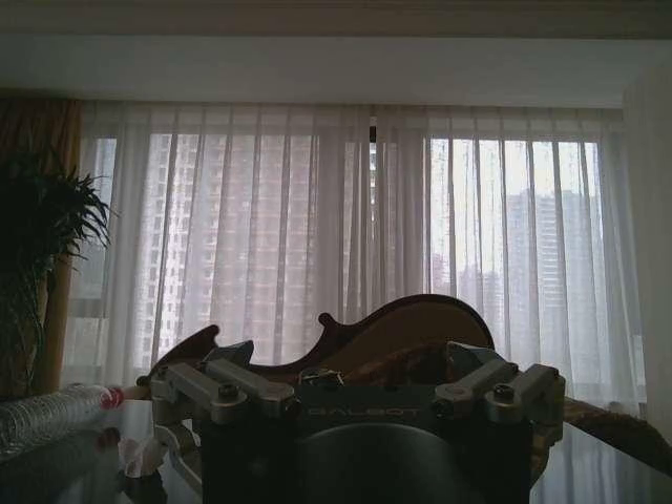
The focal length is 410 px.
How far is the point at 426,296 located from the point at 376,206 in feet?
2.888

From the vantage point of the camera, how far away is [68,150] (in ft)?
8.597

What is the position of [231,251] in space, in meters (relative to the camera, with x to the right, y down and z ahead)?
(-0.640, -0.020, 2.630)

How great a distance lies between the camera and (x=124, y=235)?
266.6 centimetres

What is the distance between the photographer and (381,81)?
7.506 feet

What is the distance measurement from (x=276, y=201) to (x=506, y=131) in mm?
1598

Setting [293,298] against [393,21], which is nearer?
[393,21]

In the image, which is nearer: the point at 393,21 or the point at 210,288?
the point at 393,21

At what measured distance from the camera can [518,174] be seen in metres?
2.683

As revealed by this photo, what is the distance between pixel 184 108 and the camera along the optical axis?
9.100 feet

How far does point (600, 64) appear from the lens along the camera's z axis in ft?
6.588

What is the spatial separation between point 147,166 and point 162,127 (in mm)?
286

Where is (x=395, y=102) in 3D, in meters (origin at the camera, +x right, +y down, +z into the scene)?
(0.397, -0.951, 2.561)

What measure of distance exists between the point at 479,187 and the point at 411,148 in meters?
0.515

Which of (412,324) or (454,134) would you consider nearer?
(412,324)

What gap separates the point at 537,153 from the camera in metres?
2.701

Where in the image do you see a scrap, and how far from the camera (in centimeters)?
(138, 455), 43.3 centimeters

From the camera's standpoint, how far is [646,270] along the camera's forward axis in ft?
6.627

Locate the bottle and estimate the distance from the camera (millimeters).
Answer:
(53, 415), 504 millimeters
